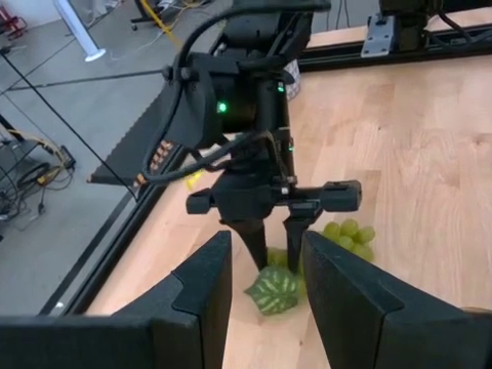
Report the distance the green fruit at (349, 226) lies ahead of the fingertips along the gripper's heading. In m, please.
0.247 m
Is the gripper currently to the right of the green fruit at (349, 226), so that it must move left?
no
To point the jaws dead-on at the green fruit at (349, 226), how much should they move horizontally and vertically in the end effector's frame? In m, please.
0.119 m to the right and 0.116 m down
